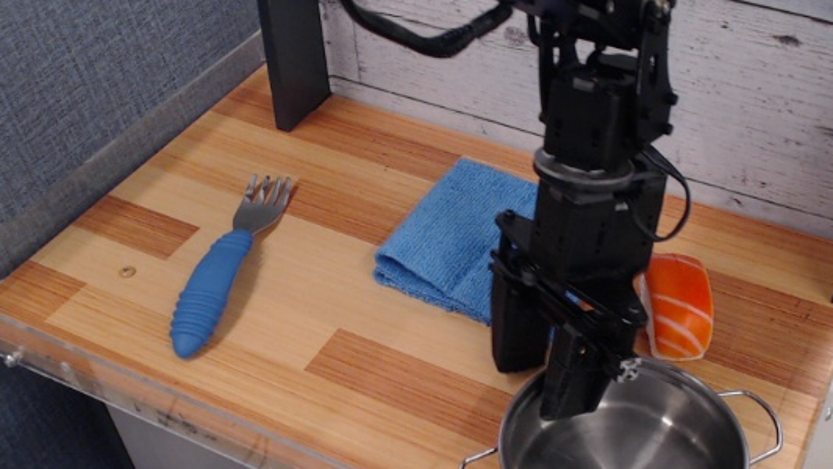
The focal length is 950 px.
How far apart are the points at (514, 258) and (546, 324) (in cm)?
3.7
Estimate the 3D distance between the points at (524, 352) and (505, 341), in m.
0.014
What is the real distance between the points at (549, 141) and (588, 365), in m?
0.091
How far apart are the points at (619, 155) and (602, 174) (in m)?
0.014
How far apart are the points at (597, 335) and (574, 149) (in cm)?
7.5
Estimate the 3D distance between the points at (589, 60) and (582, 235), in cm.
7.0
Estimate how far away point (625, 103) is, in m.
0.360
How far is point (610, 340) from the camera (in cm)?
38.0
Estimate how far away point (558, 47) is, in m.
0.375
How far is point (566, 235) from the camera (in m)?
0.376
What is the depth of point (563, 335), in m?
0.383
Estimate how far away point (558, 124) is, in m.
0.366
